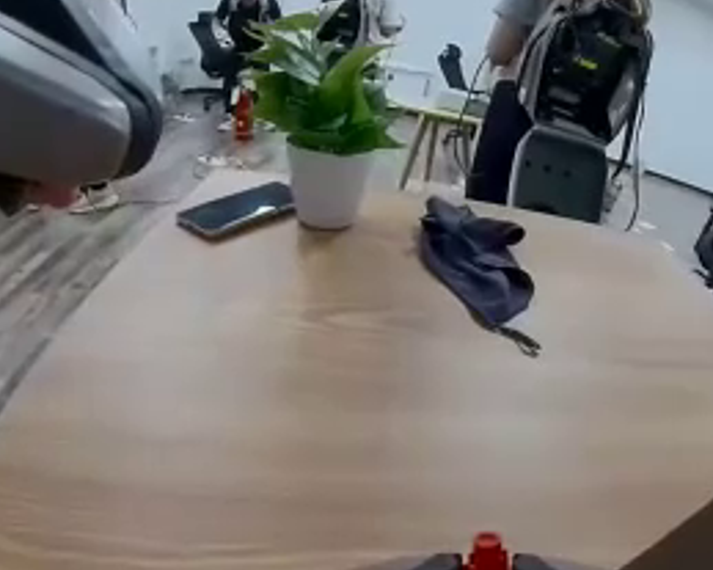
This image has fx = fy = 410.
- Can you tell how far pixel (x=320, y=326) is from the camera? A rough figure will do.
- Close to 0.36 m.
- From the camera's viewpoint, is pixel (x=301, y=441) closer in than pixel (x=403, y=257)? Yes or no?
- Yes
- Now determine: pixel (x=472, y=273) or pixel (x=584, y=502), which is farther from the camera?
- That would be pixel (x=472, y=273).
